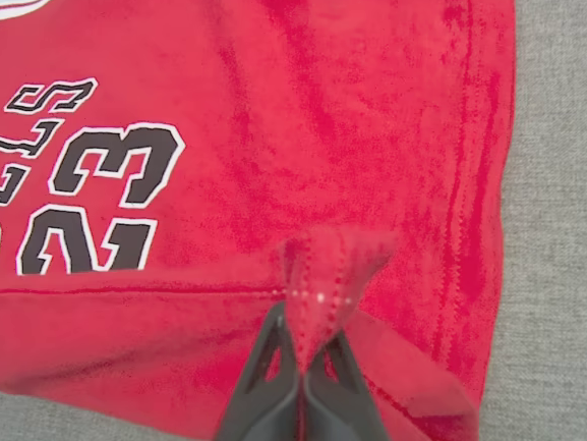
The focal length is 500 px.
In this photo, of the surface at (571, 265) and the surface at (128, 212), the more distant one is the surface at (128, 212).
The nearer to the camera, of the surface at (262, 1) and the surface at (378, 152), is the surface at (378, 152).
Taking depth into account, the surface at (571, 265) and the surface at (262, 1) are 19 centimeters apart.
The segment joining the surface at (344, 89) and the surface at (128, 212) has a length of 11 centimeters.
The camera sees the surface at (344, 89) at a depth of 22 centimeters.
The range from the camera to the surface at (154, 191) is 23 centimeters.
